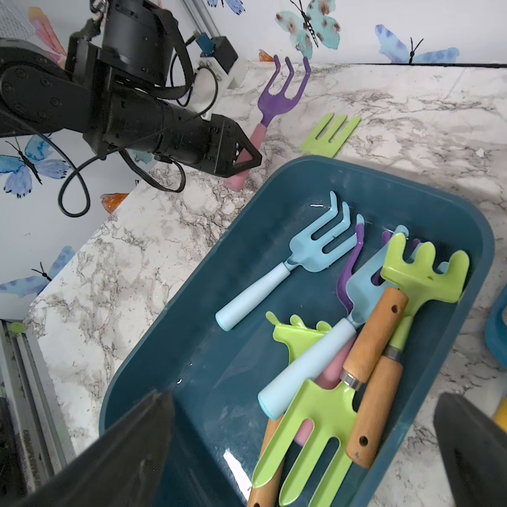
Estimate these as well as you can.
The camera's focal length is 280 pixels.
Measured along the approach axis, the fingertips are short of the pink handle seen at [328, 379] by 4 in.
The sideways correction needed to align the end effector with the pink handle seen at [328, 379] is 1 in right.
Projected onto the approach axis, the distance from the fingertips to the wooden handle seen at [371, 342] comes to 5 in.
For alignment with the wooden handle seen at [371, 342], the direction of travel is right.
